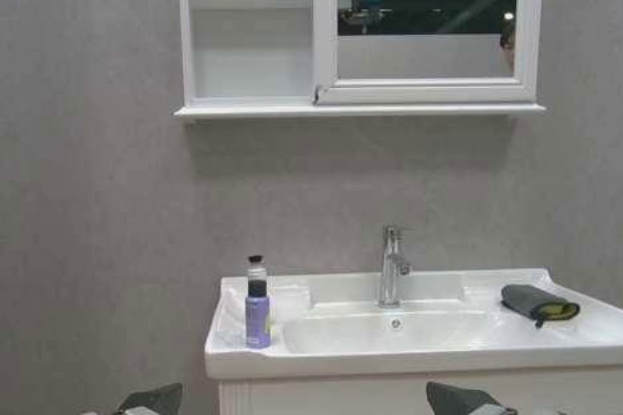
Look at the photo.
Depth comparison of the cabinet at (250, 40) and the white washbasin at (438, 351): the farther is the cabinet.
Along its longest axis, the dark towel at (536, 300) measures 0.150 m.
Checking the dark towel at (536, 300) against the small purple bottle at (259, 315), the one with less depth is the small purple bottle.
